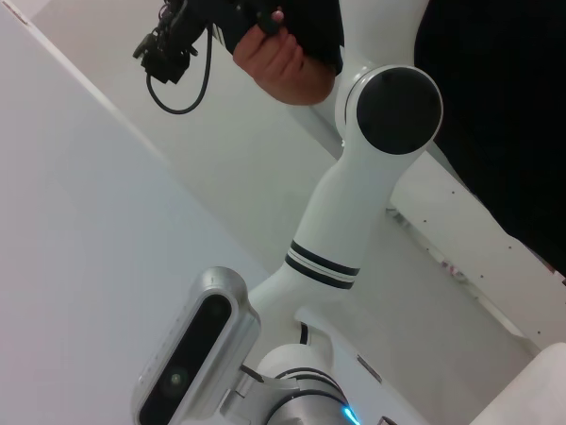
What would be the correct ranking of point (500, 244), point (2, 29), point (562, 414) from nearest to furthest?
point (562, 414) < point (2, 29) < point (500, 244)

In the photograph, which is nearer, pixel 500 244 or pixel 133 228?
pixel 133 228

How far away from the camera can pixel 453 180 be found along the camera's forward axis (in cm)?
184.3

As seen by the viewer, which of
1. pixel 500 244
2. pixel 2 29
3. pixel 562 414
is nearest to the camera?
pixel 562 414

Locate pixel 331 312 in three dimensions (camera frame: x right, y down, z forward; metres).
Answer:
(0.154, 0.317, 1.827)

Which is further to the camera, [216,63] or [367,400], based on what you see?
[216,63]

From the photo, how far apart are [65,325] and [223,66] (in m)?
1.425

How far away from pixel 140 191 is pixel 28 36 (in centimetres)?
23.8

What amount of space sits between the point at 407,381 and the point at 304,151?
824mm

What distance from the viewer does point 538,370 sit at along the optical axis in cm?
71.0

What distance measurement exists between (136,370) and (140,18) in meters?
1.485

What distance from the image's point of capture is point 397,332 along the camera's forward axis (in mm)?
1854

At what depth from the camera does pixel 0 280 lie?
2.362 feet

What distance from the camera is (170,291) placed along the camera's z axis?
725 millimetres

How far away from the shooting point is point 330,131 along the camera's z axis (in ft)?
6.708

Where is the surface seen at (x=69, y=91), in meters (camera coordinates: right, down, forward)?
(-0.267, -0.152, 0.721)

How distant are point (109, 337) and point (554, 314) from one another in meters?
1.572

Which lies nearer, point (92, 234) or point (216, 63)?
point (92, 234)

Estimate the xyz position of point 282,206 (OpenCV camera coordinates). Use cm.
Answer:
(-0.2, -2.1, 191.1)

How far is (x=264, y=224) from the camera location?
1.879 meters

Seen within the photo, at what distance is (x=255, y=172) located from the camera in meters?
1.924

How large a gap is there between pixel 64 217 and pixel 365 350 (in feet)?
4.207

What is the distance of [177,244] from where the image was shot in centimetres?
72.3
